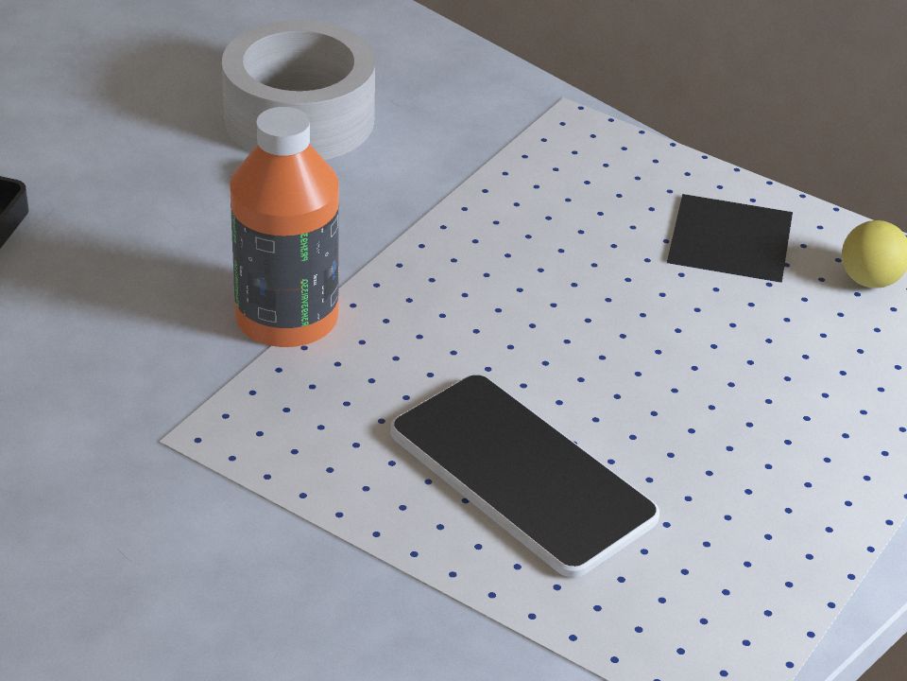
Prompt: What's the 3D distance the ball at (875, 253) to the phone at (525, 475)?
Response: About 285 mm.

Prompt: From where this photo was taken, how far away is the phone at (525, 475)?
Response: About 1071 mm.

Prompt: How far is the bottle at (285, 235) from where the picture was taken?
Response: About 1103 mm.

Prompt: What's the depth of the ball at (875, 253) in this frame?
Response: About 1196 mm.

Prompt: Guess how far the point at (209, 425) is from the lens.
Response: About 1104 mm.

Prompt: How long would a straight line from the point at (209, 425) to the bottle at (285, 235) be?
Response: About 117 mm.

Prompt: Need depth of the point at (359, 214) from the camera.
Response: About 1264 mm.

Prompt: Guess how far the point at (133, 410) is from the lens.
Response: About 1112 mm.

